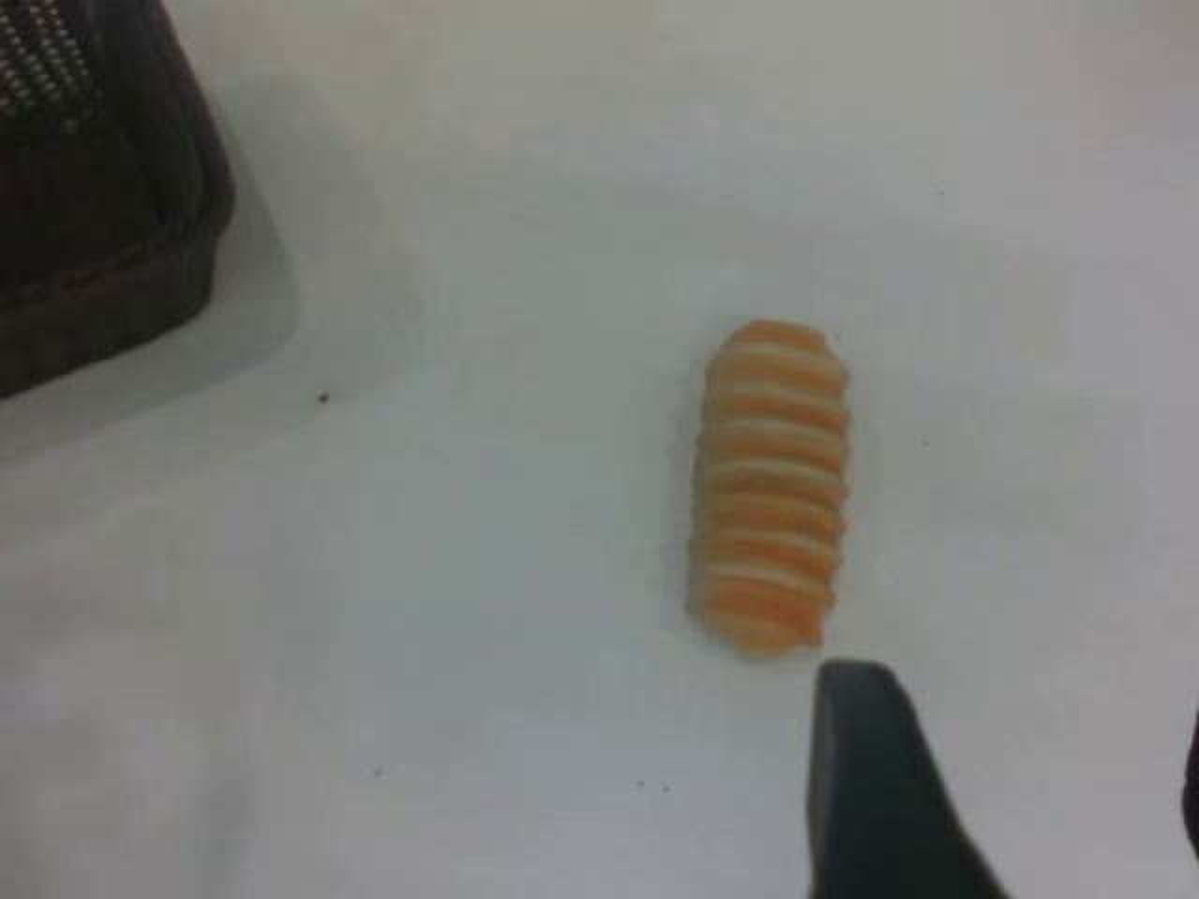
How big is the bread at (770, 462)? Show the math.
True span ~ 15.0 cm
Edges: (760, 655), (779, 321)
Span in the image = sqrt((779 - 760)**2 + (655 - 321)**2) = 335 px
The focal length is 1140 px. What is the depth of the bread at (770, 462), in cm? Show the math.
Distance from the camera = focal length * true span / span in the image = 1140 * 15.0 / 335 = 51.0 cm
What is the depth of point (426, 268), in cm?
56.5
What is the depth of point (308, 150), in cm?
59.6
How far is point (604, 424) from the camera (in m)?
0.527
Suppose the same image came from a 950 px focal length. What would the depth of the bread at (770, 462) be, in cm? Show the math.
Distance from the camera = focal length * true span / span in the image = 950 * 15.0 / 335 = 42.5 cm
